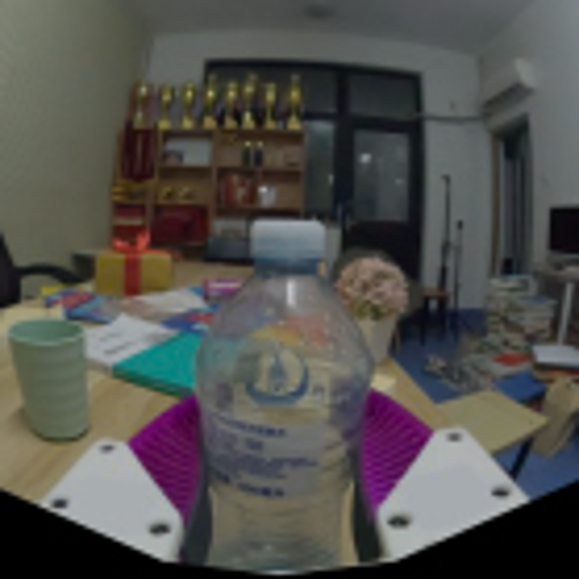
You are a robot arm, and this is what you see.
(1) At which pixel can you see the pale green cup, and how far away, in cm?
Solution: (x=52, y=376), 25.2 cm
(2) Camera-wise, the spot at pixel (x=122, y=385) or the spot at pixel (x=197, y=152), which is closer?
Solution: the spot at pixel (x=122, y=385)
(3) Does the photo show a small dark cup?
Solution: no
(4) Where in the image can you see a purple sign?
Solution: I can't see the purple sign here.
